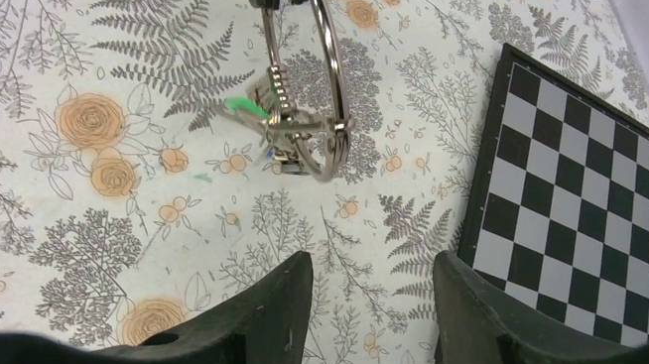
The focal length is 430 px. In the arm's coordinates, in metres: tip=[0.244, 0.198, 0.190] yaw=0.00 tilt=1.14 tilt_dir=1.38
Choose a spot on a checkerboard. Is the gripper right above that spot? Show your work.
Checkerboard: at (584, 236)
Where the gripper would land: (279, 285)
Error right in the picture ≈ 0.290 m
Error up in the picture ≈ 0.050 m
Picture right, in the arm's axes = (cos(yaw), sin(yaw)) = (cos(0.00), sin(0.00)) = (1.000, 0.000)
Picture up, in the arm's axes = (-sin(yaw), cos(yaw)) = (0.000, 1.000)
Move = error right · picture right + error up · picture up = 0.290 · (1.000, 0.000) + 0.050 · (0.000, 1.000) = (0.290, 0.050) m
Target = tip + move = (0.244, 0.198) + (0.290, 0.050) = (0.534, 0.248) m
Length of the move = √(0.290² + 0.050²) = 0.294 m
Lined up (within 0.02 m)? 0.294 ≥ 0.02, so no
